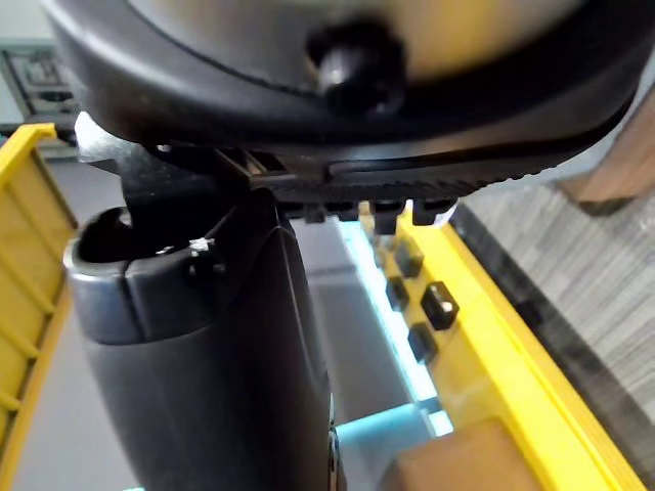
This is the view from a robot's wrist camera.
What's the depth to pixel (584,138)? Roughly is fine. about 7 cm
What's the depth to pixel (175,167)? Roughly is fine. about 6 cm
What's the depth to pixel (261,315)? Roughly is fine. about 6 cm
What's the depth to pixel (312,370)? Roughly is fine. about 8 cm
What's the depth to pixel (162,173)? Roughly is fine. about 6 cm
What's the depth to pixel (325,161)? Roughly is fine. about 7 cm
